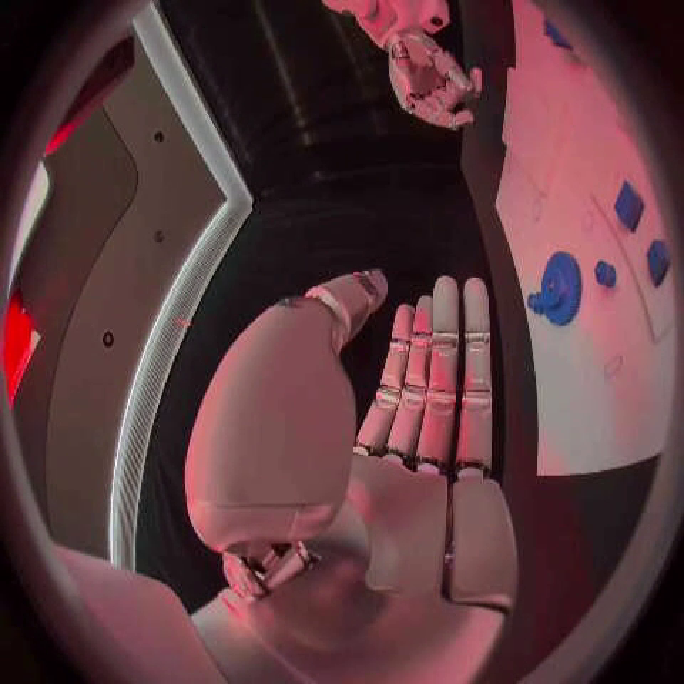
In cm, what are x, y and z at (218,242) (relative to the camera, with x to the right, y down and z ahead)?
(-92.6, -58.7, 117.8)

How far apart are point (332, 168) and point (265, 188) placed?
1.948ft

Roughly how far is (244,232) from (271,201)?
279mm

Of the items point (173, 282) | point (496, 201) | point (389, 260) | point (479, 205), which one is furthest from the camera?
point (173, 282)

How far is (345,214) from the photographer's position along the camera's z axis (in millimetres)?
912

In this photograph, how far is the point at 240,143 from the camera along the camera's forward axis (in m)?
0.966

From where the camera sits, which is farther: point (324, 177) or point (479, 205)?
point (324, 177)

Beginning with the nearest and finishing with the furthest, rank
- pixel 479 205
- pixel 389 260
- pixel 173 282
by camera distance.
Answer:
pixel 479 205 → pixel 389 260 → pixel 173 282

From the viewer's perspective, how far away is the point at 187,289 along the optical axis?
1063 mm

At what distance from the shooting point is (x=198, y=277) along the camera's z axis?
1110 millimetres

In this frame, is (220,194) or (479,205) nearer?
(479,205)

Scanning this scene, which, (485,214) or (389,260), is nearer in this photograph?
(485,214)

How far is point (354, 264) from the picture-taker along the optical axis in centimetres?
78.6

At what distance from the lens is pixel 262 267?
3.273ft

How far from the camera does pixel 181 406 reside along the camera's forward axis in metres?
0.826

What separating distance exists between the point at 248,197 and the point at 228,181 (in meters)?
0.194

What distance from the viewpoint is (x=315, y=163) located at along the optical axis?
101.7 cm

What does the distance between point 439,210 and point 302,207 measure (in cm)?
78.9

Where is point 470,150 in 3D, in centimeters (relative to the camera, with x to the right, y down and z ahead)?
(34.9, -42.6, 36.4)

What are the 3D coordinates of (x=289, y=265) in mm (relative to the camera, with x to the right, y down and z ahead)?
(-274, -308, 920)

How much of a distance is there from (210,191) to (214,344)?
967 millimetres

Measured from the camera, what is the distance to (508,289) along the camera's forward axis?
0.263 m

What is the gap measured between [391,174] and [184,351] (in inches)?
60.34
